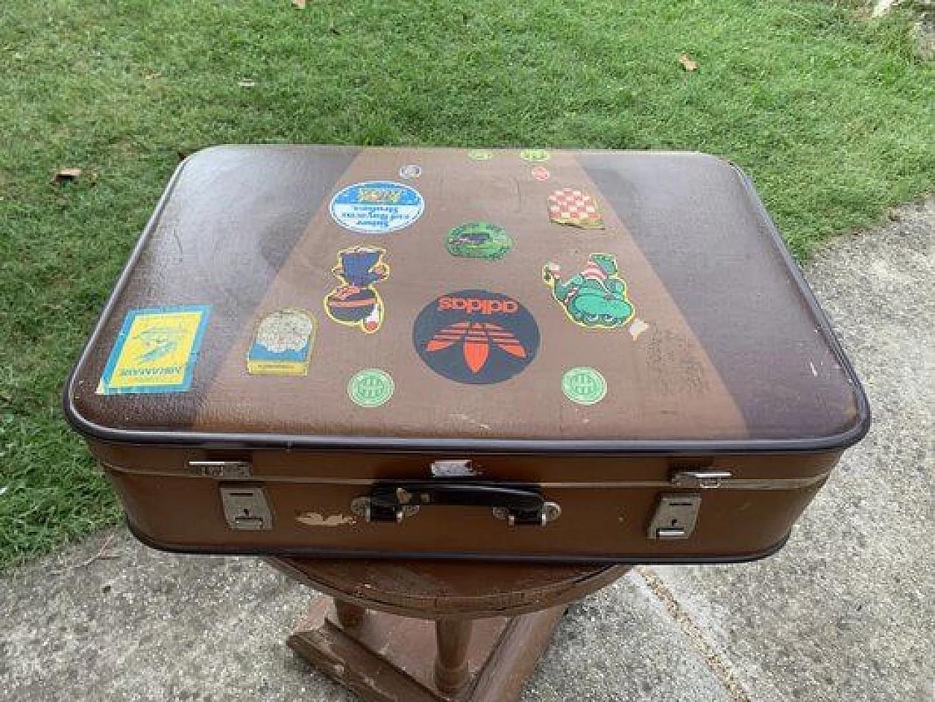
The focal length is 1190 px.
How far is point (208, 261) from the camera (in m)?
1.018
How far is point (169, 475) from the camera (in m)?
0.937
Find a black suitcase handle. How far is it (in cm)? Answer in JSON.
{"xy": [456, 495], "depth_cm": 91.3}
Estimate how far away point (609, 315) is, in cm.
97.7
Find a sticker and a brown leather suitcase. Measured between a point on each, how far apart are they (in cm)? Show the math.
Sticker: pixel (476, 337), depth ≈ 95.9 cm
Brown leather suitcase: pixel (464, 359), depth ≈ 94.2 cm
Difference in the image plane ≈ 2.0 cm
Depth difference = 95.9 − 94.2 = 1.7 cm
Straight-line distance = √(difference in the image plane² + depth difference²) = √(2.0² + 1.7²) = 2.6 cm
